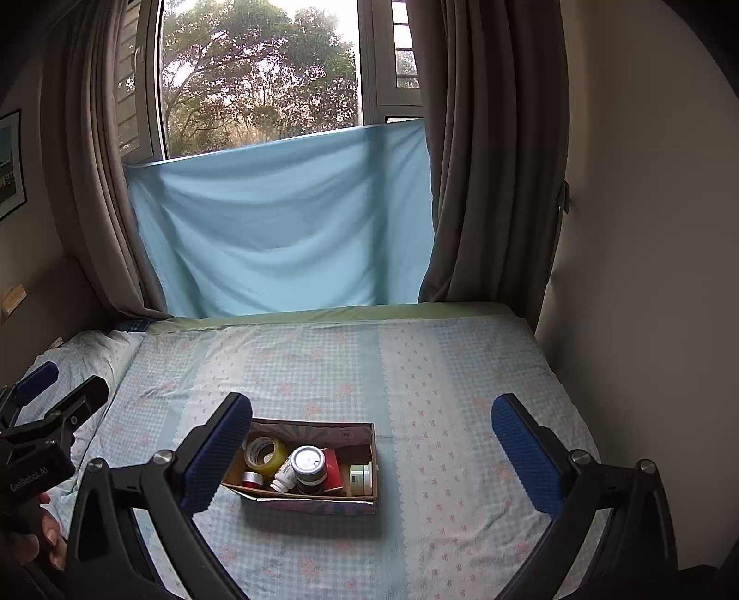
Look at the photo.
How far is the point at (x=254, y=306) from where the picture was taken? Report lengths in m. Just the number. 1.245
how much further is the point at (x=178, y=294) than the point at (x=281, y=528) from the cam
Report lengths in m. Just the number. 0.757
How far is the point at (x=503, y=315) beyond the point at (x=425, y=359) as seen from the camera? Report lengths in m. Just the number. 0.134
what depth is the point at (x=253, y=269) at
Report lengths in m. Just the number. 1.122
the depth at the point at (x=378, y=301)? Report lengths in m. Just the number. 1.280
How much is the distance from the point at (x=253, y=269) to the point at (x=378, y=301)? Report lengths in m. Just the number. 0.572
